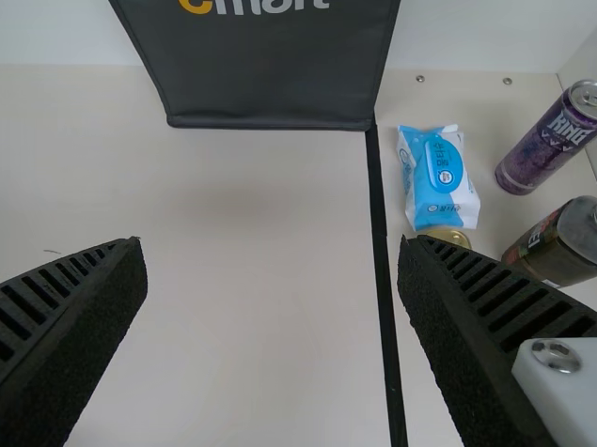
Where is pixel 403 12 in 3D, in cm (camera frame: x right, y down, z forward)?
(14.7, -29.6, 51.2)

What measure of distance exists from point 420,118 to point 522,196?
18.1 cm

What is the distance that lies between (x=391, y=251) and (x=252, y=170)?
0.216 metres

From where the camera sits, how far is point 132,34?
0.407 meters

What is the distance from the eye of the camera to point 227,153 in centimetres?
52.3

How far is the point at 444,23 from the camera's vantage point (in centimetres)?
52.6

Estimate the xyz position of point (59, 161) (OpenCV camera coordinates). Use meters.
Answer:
(-0.336, -0.088, 0.514)

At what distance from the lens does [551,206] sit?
496 mm

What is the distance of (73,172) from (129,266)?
49.0 centimetres

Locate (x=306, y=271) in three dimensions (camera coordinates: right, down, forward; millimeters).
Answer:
(10, 59, 452)

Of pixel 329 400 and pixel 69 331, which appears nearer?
pixel 69 331

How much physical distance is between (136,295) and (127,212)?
416 mm

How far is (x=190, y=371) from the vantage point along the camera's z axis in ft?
1.319

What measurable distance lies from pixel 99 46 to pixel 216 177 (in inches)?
11.43

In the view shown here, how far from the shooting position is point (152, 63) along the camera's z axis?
0.445m

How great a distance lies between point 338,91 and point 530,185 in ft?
0.912

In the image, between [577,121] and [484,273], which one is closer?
[484,273]

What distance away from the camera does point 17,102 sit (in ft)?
1.826

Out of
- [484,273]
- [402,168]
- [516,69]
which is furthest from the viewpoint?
[516,69]

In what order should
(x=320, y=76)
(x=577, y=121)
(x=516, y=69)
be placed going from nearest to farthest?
(x=577, y=121) → (x=320, y=76) → (x=516, y=69)

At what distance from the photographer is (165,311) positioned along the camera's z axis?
429 millimetres

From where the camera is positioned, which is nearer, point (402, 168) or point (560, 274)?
point (560, 274)

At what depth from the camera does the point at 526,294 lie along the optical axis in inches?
3.10
